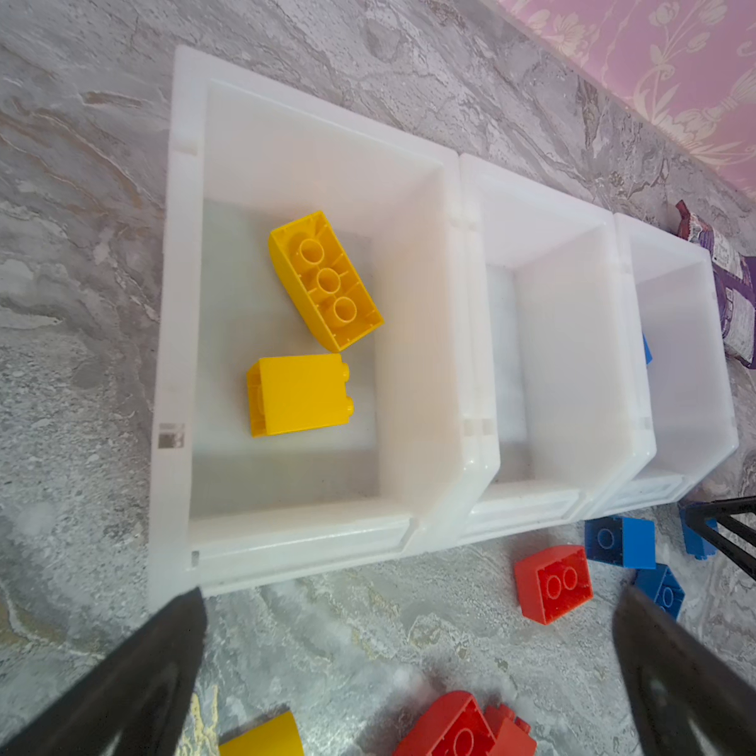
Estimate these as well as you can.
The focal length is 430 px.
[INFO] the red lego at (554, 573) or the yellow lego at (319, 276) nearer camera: the yellow lego
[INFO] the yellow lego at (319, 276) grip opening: 3.6 centimeters
